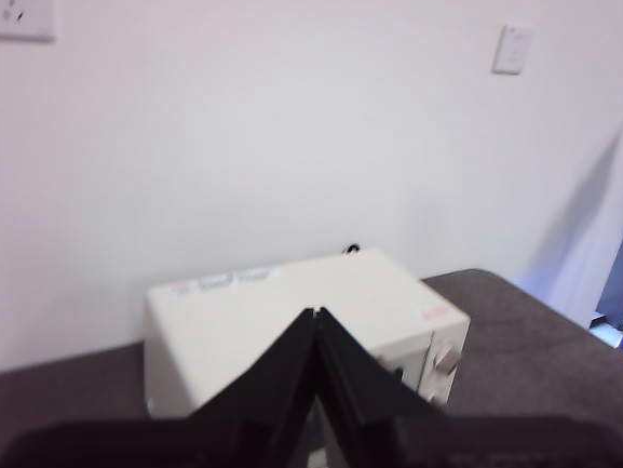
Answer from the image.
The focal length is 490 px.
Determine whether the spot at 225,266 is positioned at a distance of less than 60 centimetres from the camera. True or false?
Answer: False.
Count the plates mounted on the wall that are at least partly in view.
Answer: There are two wall plates in view.
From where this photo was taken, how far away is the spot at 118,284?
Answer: Approx. 78.5 centimetres.
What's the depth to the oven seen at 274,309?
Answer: Approx. 60.0 centimetres.
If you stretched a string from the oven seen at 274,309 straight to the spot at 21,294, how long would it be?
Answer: Approx. 39.2 centimetres.
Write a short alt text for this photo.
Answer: A white, boxy appliance sits on a dark surface against a white wall, with a black gripper in the foreground.
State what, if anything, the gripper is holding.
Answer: The gripper isn't visibly holding anything.
